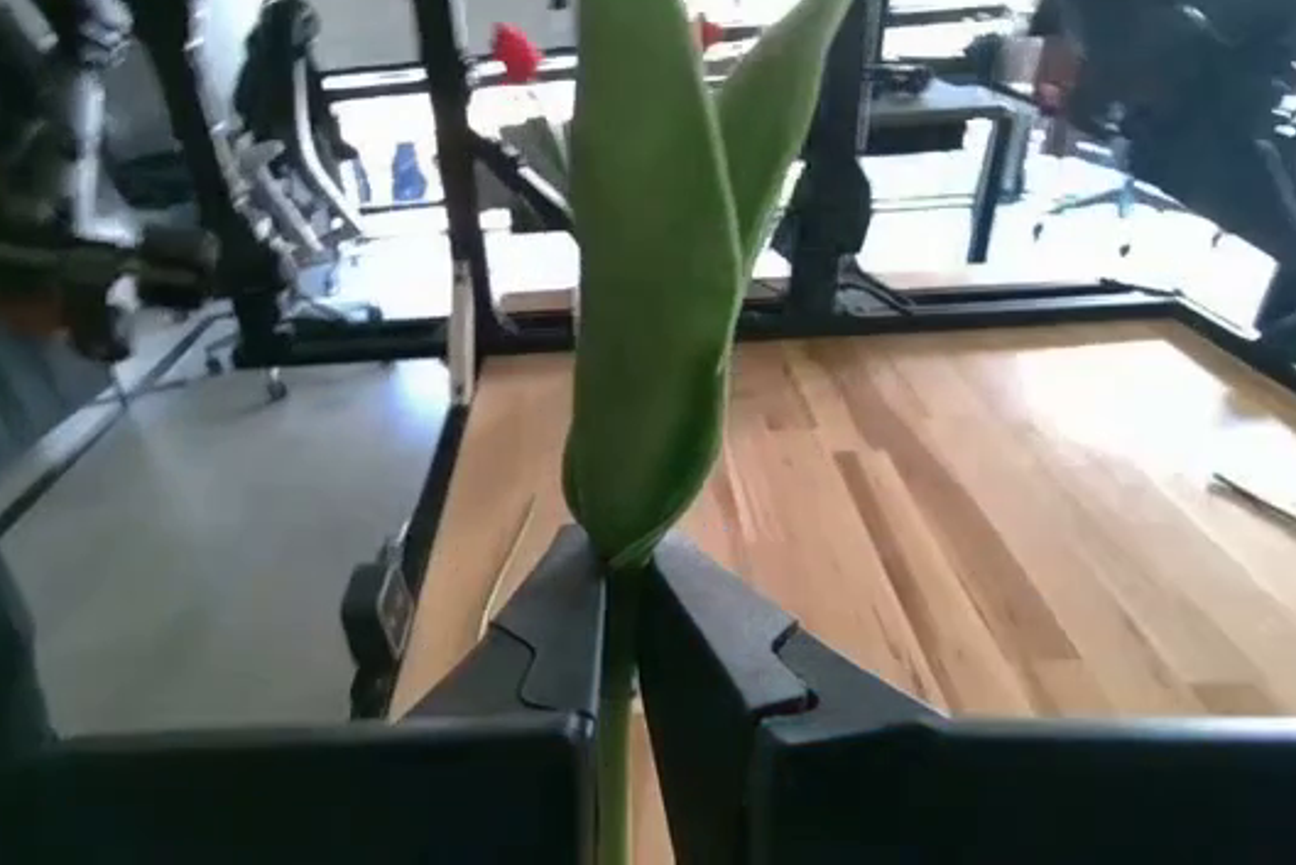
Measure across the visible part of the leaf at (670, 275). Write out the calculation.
Real size ≈ 1.7 cm
Edge pixels: (582, 274), (739, 277)
Size in pixels = √((739 − 582)² + (277 − 274)²) = 157 px
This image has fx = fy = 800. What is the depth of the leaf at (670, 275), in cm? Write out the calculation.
Depth = focal length × real size / size in pixels = 800 × 1.7 / 157 = 8.7 cm
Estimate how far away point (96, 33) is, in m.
0.430
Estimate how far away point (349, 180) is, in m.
3.007
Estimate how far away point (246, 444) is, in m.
2.499
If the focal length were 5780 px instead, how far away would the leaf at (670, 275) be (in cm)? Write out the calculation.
Depth = focal length × real size / size in pixels = 5780 × 1.7 / 157 = 62.6 cm
